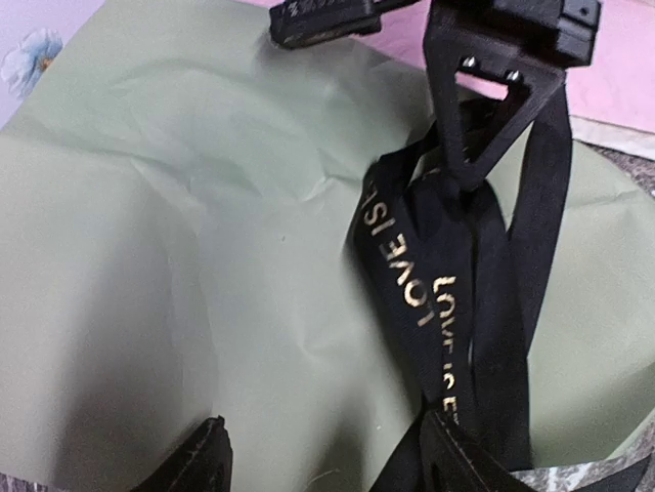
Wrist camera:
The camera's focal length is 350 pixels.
* **deeper object, the ribbon near (431, 297) vs point (492, 195):** point (492, 195)
* **point (550, 378) z-depth:** 129 mm
* **viewer distance to point (340, 236):** 153 mm
* **point (471, 189) vs point (443, 319) closest:** point (443, 319)
* **measured depth of point (569, 206):** 150 mm
